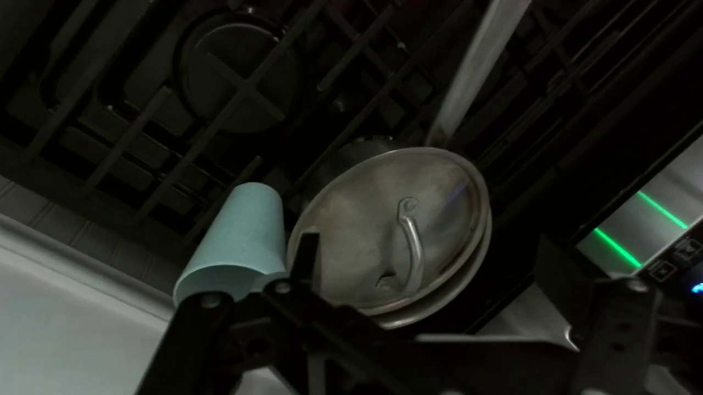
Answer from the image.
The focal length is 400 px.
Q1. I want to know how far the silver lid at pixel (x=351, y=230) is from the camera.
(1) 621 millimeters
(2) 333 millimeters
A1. 2

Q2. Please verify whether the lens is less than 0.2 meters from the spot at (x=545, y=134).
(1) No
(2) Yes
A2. 1

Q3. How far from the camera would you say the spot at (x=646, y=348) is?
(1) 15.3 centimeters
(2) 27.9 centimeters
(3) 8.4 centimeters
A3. 3

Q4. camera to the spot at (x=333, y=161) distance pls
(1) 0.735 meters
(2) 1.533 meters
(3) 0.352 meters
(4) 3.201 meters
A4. 3

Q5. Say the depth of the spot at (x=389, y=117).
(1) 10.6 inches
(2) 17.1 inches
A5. 2

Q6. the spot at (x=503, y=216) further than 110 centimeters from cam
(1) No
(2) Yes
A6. 1

